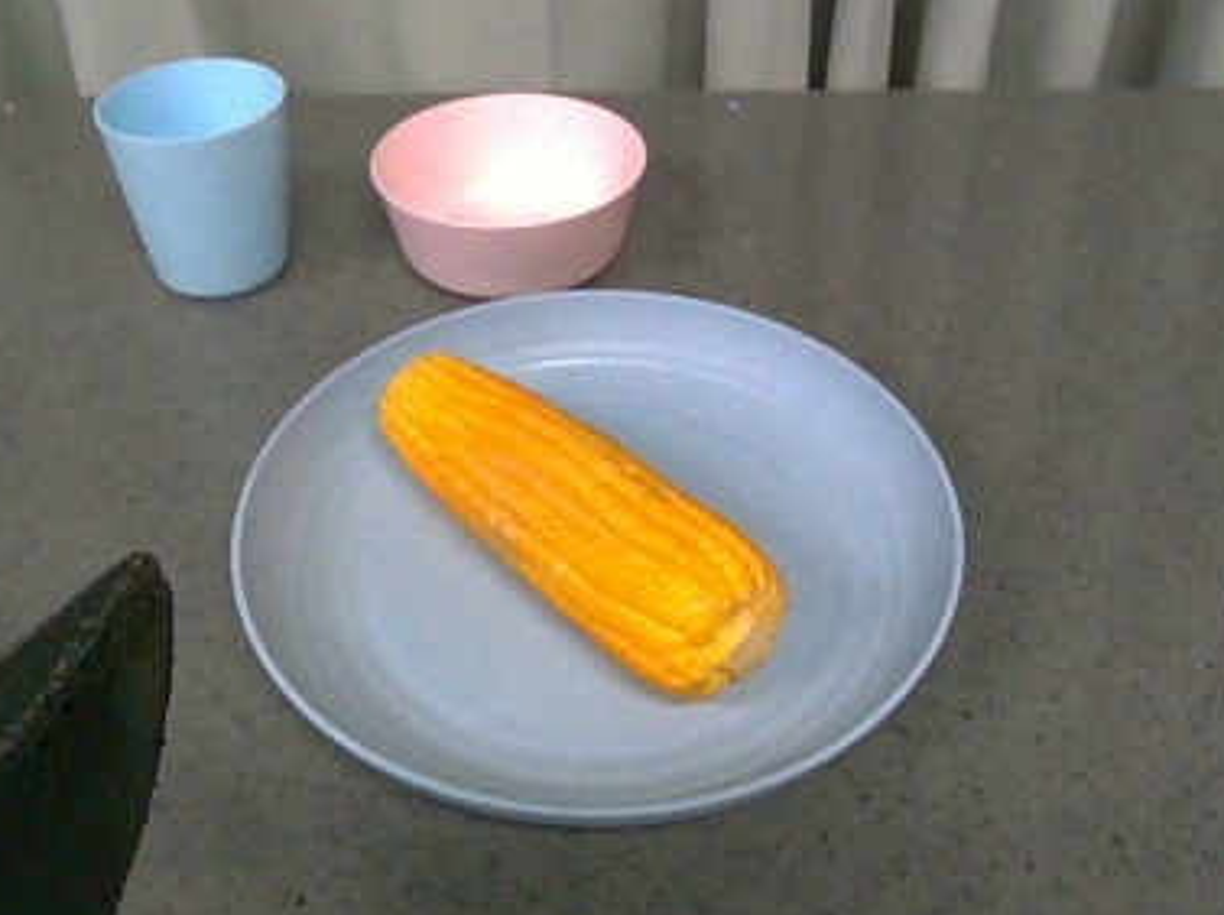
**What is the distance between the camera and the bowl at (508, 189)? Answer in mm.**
It's about 606 millimetres away.

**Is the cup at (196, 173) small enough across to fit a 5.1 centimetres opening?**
Nope.

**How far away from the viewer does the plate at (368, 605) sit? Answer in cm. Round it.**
The plate at (368, 605) sits about 39 centimetres away.

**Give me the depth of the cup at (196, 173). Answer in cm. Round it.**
Its depth is about 50 centimetres.

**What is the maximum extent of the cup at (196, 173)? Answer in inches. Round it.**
Approximately 4 inches.

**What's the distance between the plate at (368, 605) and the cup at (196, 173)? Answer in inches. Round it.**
roughly 8 inches

